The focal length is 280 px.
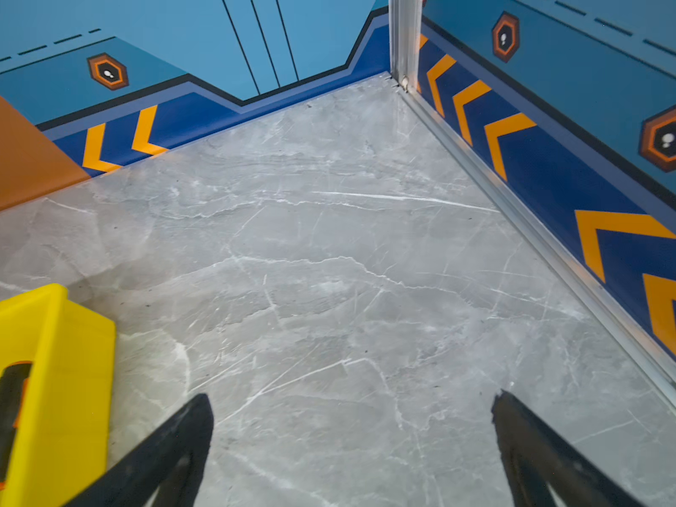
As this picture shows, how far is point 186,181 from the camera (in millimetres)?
446

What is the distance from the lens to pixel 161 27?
40.8 centimetres

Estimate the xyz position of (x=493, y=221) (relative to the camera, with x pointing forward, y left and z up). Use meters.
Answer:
(0.313, -0.177, 0.034)

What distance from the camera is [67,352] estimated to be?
0.261 meters

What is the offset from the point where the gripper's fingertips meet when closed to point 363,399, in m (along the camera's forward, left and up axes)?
(0.153, -0.017, -0.069)

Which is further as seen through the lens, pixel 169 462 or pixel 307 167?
pixel 307 167

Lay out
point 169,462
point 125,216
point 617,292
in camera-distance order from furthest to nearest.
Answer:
point 125,216 > point 617,292 > point 169,462

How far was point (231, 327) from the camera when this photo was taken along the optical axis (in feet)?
1.008

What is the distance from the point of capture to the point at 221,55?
0.452 metres

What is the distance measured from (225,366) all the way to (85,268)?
0.256 metres

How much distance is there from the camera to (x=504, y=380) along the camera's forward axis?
0.234m

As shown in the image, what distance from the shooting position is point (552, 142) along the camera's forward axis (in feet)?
0.988

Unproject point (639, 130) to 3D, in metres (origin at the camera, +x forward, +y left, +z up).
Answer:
(0.220, -0.251, 0.095)

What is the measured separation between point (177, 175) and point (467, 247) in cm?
43.4

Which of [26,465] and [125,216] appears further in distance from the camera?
[125,216]

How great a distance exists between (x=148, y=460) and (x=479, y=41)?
0.473 m

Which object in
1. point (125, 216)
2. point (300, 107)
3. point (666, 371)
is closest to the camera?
point (666, 371)

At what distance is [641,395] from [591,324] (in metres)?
0.056

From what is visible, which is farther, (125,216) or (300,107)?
(300,107)

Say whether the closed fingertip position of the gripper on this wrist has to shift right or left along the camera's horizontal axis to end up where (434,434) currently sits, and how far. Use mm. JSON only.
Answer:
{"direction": "right", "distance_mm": 72}

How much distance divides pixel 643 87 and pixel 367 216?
260 millimetres

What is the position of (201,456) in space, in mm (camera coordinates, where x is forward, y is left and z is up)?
(93, 43, -60)

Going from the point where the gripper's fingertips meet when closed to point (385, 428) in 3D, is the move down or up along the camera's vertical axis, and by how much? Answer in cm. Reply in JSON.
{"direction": "down", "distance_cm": 8.5}

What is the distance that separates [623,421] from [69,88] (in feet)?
2.382

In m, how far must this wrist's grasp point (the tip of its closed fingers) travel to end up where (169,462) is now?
0.054

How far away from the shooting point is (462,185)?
0.347m

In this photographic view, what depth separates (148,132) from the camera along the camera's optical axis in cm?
50.4
